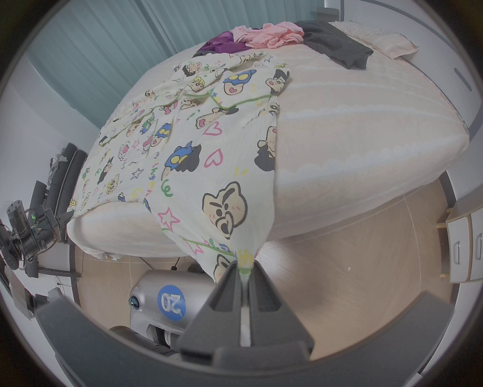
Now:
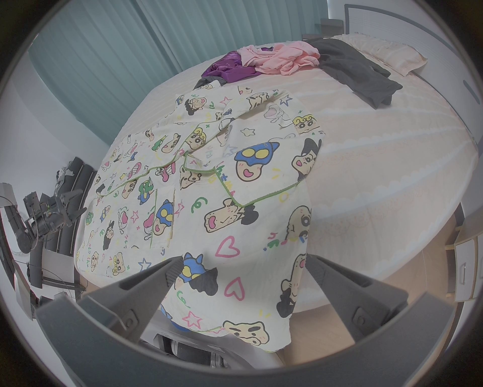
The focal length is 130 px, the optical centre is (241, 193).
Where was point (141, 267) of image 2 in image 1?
[133, 176]
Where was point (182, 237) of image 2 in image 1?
[176, 137]
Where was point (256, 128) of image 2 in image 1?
hidden
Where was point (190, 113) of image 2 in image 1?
[187, 75]
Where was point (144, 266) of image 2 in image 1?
[136, 174]
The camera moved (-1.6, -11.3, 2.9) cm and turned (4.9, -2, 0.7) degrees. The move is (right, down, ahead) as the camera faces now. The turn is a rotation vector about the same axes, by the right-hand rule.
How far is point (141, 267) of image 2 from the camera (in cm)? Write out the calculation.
In image 1: (133, 176)
Lens distortion: too large to triangulate
Depth ~ 13.8 cm
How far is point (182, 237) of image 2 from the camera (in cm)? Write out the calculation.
In image 1: (176, 137)
Lens distortion: too large to triangulate
Depth ~ 14.0 cm
